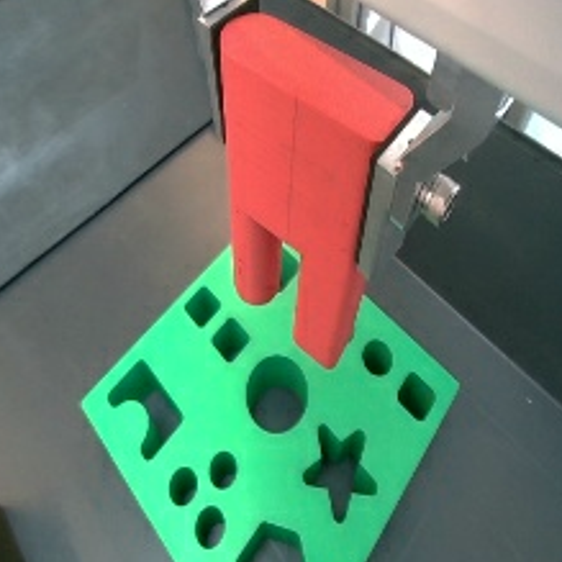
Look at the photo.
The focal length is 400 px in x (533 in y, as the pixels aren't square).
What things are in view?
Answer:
Red two-pronged block, green board with cutouts, metal gripper jaws, dark grey surface
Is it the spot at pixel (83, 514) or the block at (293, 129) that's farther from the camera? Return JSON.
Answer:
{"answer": "spot at pixel (83, 514)"}
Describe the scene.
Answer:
A gripper holds a red two-pronged block above a green board. The board has cutouts of various shapes, including circles, squares and a star. It rests on a dark grey surface.
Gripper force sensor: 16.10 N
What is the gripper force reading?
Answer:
16.10 N
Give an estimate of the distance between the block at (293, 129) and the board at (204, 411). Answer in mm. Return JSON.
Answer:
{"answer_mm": 259}
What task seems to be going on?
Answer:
Inserting a shaped peg into a matching board
